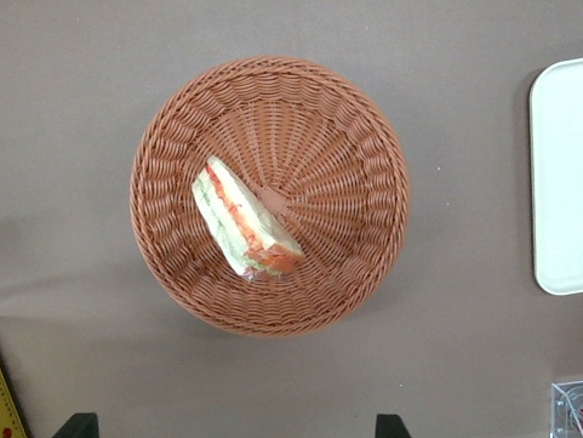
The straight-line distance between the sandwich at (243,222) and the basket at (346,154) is 155mm.
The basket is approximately 290mm in width.
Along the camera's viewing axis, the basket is 518mm out.
